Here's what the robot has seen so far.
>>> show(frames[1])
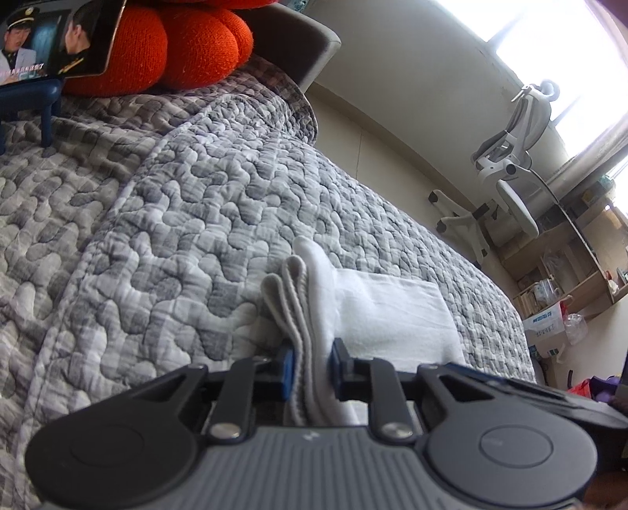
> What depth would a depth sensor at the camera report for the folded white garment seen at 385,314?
Looks like 0.196 metres.
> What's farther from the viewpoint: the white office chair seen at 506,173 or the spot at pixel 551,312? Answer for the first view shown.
It's the spot at pixel 551,312.
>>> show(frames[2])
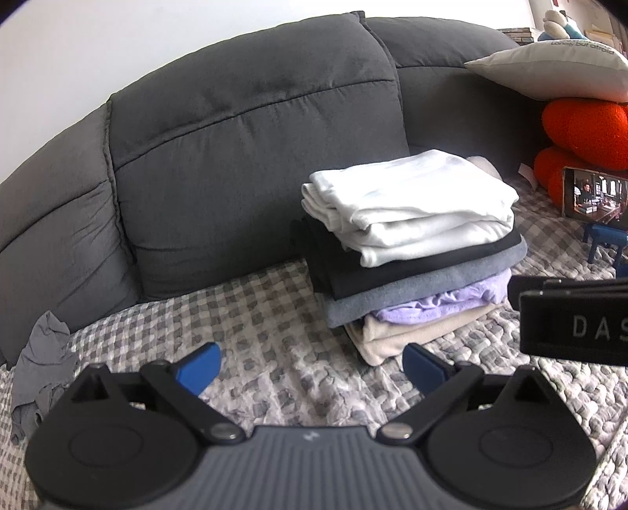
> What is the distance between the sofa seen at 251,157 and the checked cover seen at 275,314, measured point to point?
Just about 0.247 metres.
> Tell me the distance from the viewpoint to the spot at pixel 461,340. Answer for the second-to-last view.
I'd say 0.285 metres.
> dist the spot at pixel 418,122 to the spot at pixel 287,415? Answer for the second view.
Around 0.547 metres, point to point.
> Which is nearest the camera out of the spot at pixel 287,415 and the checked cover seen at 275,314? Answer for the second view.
The spot at pixel 287,415 is closer to the camera.
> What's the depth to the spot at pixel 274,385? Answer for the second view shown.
Close to 0.303 metres.
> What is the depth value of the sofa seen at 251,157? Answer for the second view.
Approximately 0.433 metres.
